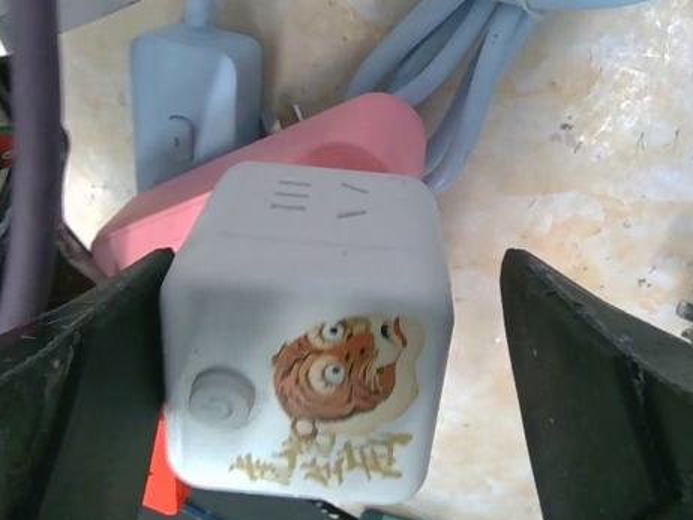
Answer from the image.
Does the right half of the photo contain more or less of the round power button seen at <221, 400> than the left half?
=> Less
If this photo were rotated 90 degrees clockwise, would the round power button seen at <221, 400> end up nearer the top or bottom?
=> Top
